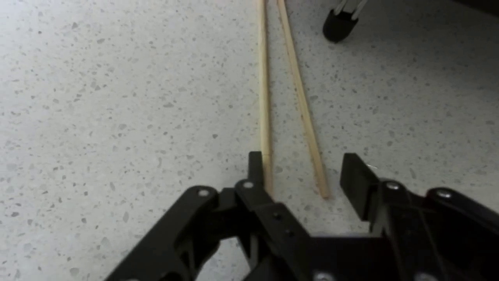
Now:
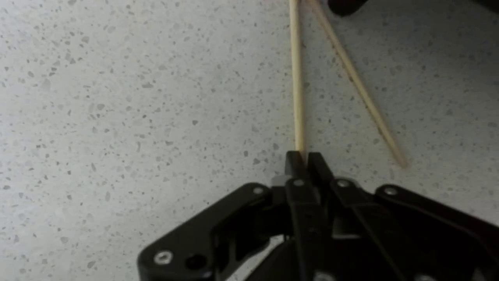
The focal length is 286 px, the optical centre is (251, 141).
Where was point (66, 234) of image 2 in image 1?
[77, 264]
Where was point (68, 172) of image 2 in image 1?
[85, 193]
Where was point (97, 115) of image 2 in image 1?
[118, 135]
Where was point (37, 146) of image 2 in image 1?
[54, 168]
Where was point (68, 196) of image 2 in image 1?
[83, 220]
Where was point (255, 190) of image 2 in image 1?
on the gripper
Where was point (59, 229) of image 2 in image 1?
[69, 259]
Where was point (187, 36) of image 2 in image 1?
[203, 63]
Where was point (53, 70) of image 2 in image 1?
[78, 96]
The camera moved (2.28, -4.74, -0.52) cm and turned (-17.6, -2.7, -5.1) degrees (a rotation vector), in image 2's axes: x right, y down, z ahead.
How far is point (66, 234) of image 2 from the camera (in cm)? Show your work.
Same point in image 1: (77, 264)
Lens distortion: small
Corrected for the turn = (77, 264) rotated by (17.6, 2.7, 5.1) degrees = (101, 154)
Parallax in y = 154 - 234 = -80 px
Pixels from centre = 154 - 141 = 13 px
Depth = (focal length * move down - pixels from centre * move ahead) / parallax = (286 * (-4.74) - 13 * (-0.52)) / (-80) = (-1355.64 - (-6.76)) / (-80) = -1348.88 / (-80) = 16.9 cm
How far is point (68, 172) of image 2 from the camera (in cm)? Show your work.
Same point in image 1: (85, 193)
Lens distortion: small
Corrected for the turn = (85, 193) rotated by (17.6, 2.7, 5.1) degrees = (103, 90)
Parallax in y = 90 - 172 = -82 px
Pixels from centre = 90 - 141 = -51 px
Depth = (focal length * move down - pixels from centre * move ahead) / parallax = (286 * (-4.74) - (-51) * (-0.52)) / (-82) = (-1355.64 - 26.52) / (-82) = -1382.16 / (-82) = 16.9 cm
